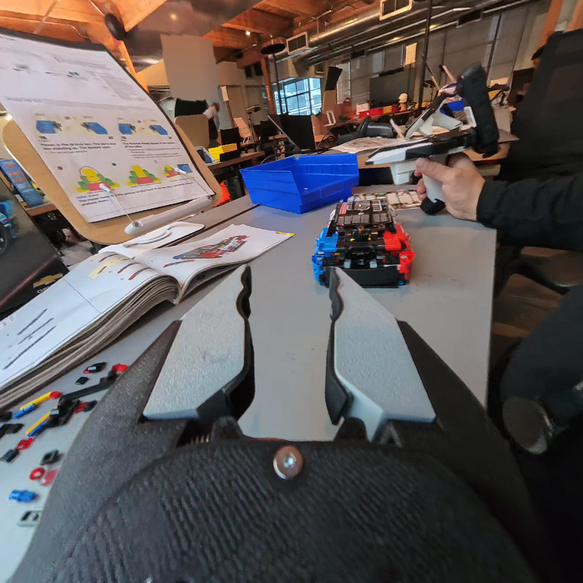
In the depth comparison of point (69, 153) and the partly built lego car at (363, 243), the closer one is the partly built lego car at (363, 243).
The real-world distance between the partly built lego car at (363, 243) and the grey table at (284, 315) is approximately 5.1 inches.
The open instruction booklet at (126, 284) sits 12.3 inches from the camera.
